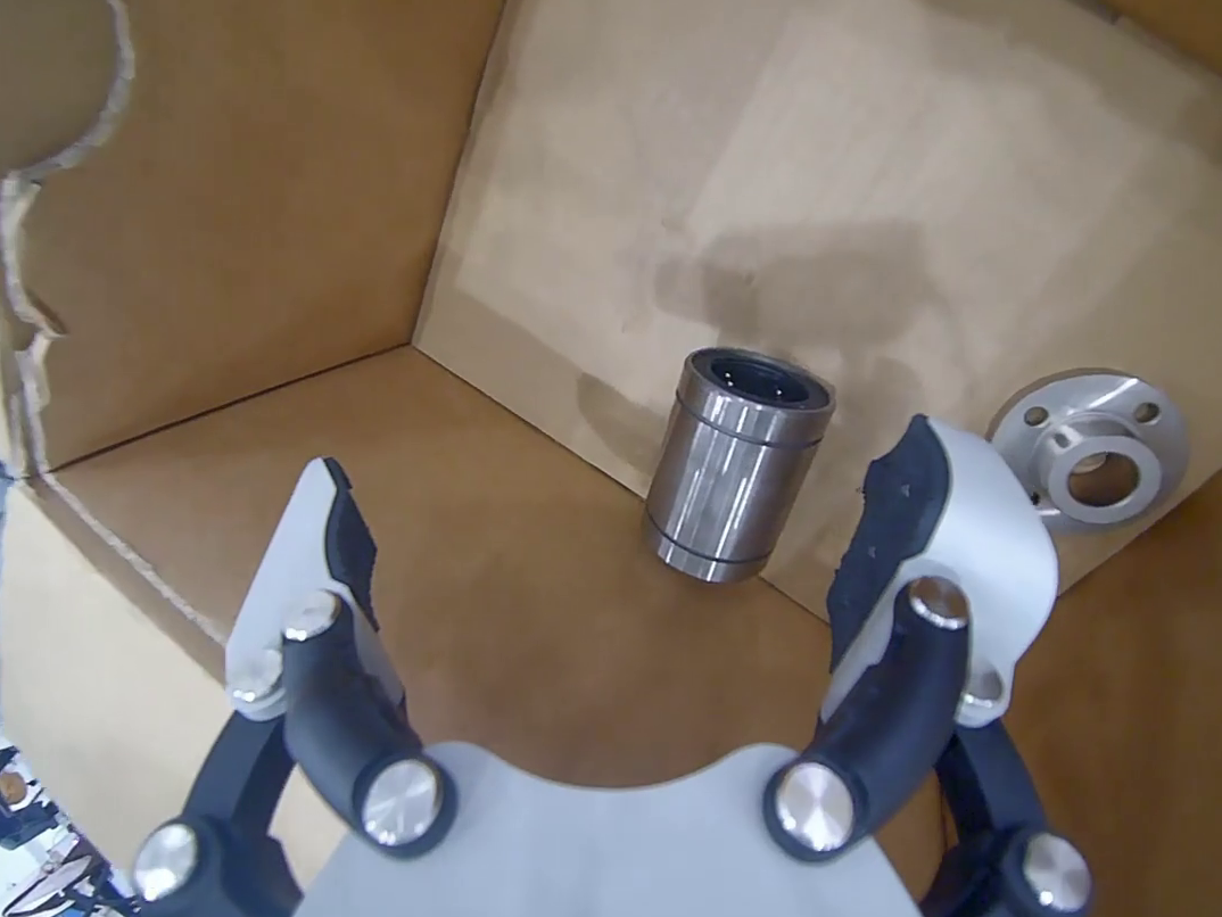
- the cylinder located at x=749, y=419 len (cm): 7.6
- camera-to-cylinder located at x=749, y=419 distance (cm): 15.2
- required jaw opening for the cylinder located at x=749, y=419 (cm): 4.4
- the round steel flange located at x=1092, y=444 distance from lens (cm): 16.0
